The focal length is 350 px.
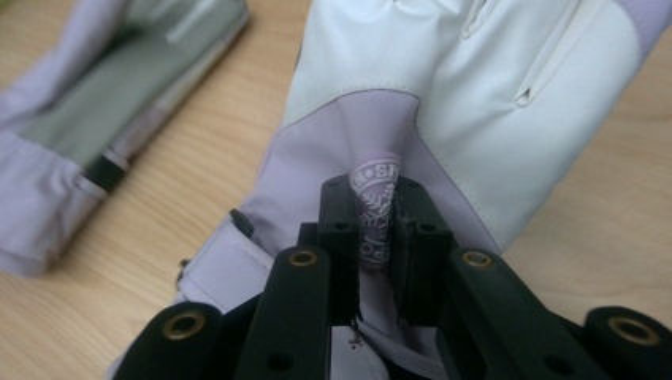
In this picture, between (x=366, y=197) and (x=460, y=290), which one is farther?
(x=366, y=197)

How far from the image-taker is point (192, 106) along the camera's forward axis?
0.23 m

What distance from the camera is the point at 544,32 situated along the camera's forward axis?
3.76 inches

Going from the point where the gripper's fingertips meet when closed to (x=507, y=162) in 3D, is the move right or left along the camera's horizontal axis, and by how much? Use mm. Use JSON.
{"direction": "right", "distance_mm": 41}

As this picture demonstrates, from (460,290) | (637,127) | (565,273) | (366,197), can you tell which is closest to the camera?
(460,290)

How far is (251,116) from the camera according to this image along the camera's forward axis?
0.22 m

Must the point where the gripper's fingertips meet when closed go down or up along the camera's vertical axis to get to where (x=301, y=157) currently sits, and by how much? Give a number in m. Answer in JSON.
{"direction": "up", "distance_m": 0.018}

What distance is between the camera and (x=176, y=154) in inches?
8.49

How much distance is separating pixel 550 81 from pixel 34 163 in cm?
23.9

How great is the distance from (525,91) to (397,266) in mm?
62

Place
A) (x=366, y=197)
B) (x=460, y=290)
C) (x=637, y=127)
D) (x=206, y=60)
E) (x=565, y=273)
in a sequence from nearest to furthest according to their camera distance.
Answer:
(x=460, y=290), (x=366, y=197), (x=565, y=273), (x=637, y=127), (x=206, y=60)

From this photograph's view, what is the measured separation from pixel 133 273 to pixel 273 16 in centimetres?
20.1

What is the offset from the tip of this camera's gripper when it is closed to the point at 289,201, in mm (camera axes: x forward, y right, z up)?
(19, -26, 2)

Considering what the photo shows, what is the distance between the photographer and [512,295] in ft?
0.19

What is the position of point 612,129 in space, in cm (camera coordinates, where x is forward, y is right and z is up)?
(18.6, 15.1, 3.3)

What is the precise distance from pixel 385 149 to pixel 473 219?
0.04 metres

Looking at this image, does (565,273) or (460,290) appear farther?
(565,273)

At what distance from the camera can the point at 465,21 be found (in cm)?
9.5

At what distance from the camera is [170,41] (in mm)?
226

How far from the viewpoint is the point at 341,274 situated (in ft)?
0.25

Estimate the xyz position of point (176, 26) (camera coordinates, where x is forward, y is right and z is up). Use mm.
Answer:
(234, -108, 112)

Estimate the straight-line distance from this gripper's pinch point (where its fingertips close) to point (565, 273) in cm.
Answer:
11.2

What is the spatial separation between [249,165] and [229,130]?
0.102ft

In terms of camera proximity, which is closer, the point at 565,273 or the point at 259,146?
the point at 565,273

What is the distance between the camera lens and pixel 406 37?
92 mm

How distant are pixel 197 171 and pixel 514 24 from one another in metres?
0.18

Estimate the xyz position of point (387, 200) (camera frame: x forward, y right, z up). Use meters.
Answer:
(0.091, 0.014, -0.003)
